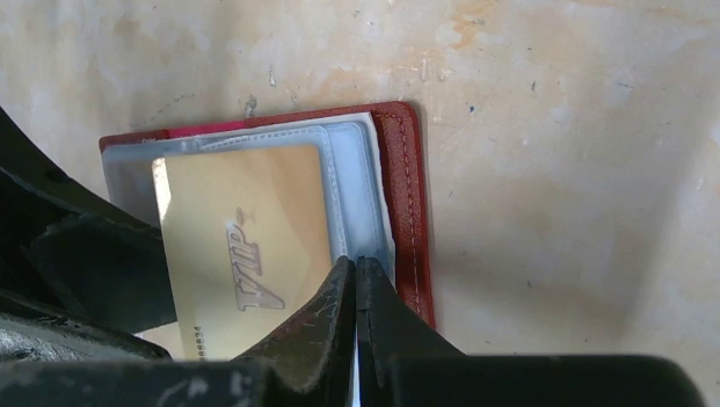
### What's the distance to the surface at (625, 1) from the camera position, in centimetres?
Approximately 10.5 centimetres.

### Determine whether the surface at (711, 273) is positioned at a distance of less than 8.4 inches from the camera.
Yes.

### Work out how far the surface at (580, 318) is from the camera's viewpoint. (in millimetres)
Approximately 124 millimetres.

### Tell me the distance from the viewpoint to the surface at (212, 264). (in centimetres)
Approximately 16.5 centimetres.

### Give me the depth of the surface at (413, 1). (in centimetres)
Approximately 13.3 centimetres.

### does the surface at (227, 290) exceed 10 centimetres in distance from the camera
Yes.

